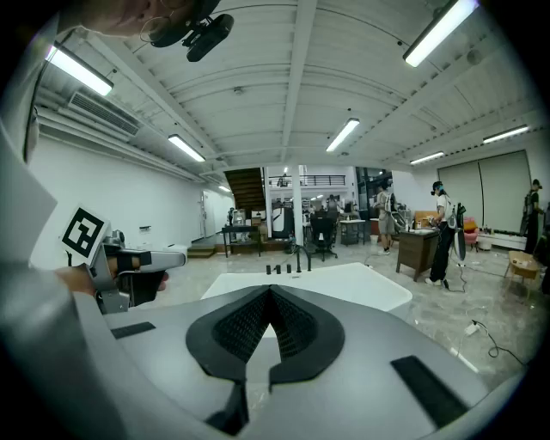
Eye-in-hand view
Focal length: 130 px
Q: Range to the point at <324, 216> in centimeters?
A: 275 cm.
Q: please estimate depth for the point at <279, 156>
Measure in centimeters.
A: 368 cm.
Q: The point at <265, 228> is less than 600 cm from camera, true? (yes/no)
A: Yes.
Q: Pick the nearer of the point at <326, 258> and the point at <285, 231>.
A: The point at <326, 258>.
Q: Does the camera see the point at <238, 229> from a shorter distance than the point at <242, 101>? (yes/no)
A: No.
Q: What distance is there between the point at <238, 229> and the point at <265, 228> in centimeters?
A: 95 cm.
